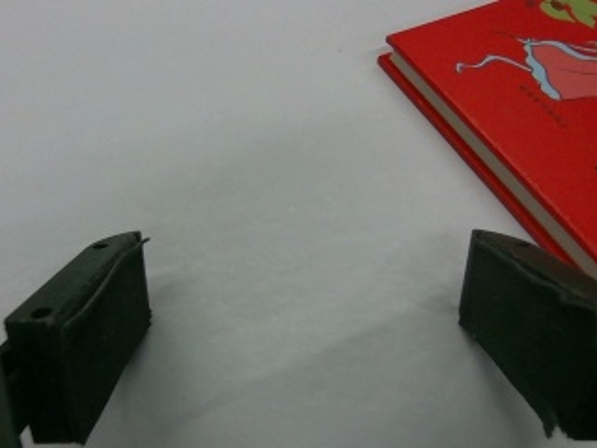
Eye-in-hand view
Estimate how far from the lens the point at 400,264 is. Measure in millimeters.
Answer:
111 millimeters.
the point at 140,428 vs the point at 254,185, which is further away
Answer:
The point at 254,185.
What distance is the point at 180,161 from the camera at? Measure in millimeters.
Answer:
123 millimeters.
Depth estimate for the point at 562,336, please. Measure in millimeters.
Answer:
63 millimeters.
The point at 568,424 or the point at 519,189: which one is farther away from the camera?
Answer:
The point at 519,189.
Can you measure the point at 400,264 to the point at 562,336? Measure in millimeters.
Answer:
50 millimeters.
